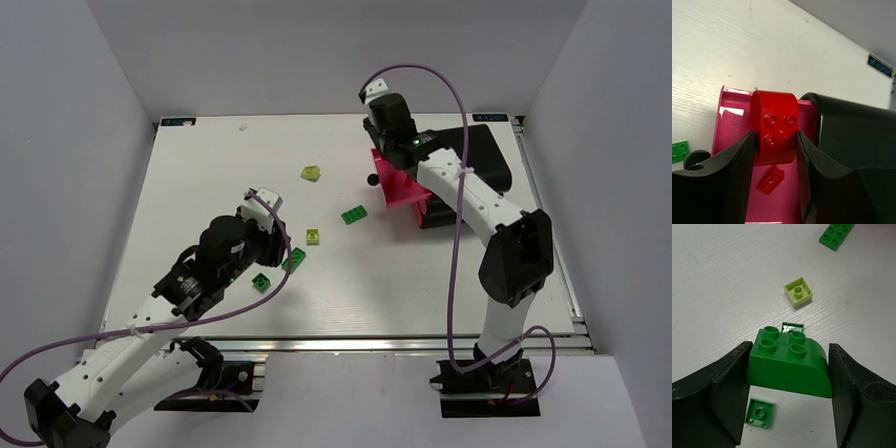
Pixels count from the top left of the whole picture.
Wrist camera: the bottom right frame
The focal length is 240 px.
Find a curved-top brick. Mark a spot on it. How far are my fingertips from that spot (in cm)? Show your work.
Where the fingertips would meet: pixel (790, 348), depth ≈ 14.9 cm
Curved-top brick: pixel (786, 355), depth ≈ 12.6 cm
Ahead = object depth − fingertip depth = 12.6 − 14.9 = -2.3 cm
Right of the fingertips ≈ -0.1 cm
Down from the fingertips ≈ 0.1 cm
Straight-line distance = √(ahead² + right² + down²) = √((-2.3)² + (-0.1)² + 0.1²) = 2.3 cm
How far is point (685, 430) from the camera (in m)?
0.062
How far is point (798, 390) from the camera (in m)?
0.126
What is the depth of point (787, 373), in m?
0.122
